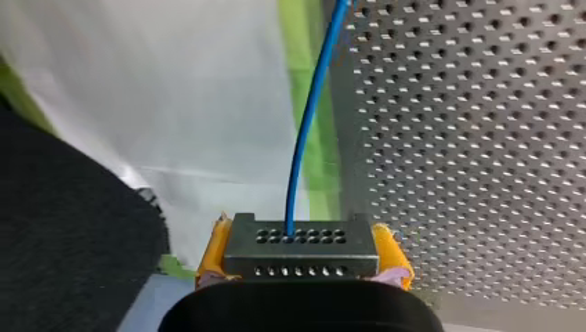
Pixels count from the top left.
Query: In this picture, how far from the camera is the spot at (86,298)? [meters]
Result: Somewhere near 0.540 meters.
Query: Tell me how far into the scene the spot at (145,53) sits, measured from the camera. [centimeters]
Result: The spot at (145,53) sits about 45.2 centimeters away.
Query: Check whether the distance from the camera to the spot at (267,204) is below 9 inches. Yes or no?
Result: no
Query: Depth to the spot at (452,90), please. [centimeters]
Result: It's 36.6 centimeters away.
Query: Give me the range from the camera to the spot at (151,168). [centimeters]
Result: Somewhere near 59.7 centimeters.
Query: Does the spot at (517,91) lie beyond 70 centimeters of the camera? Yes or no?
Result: no
